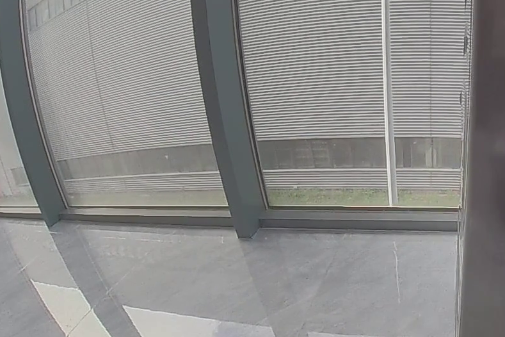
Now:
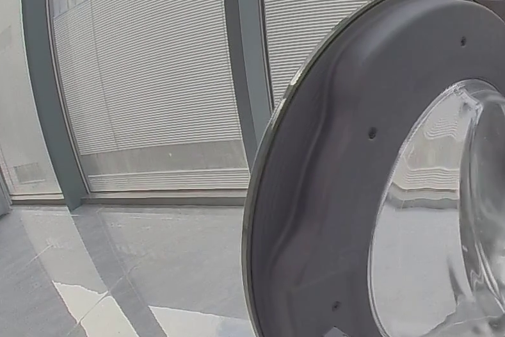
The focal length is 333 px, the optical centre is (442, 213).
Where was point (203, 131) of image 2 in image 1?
[177, 144]
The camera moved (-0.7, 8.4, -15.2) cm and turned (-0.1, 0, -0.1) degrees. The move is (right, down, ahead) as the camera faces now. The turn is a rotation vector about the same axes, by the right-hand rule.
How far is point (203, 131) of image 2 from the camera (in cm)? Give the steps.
Same point in image 1: (177, 144)
Lens distortion: too large to triangulate
Depth ≈ 126.0 cm
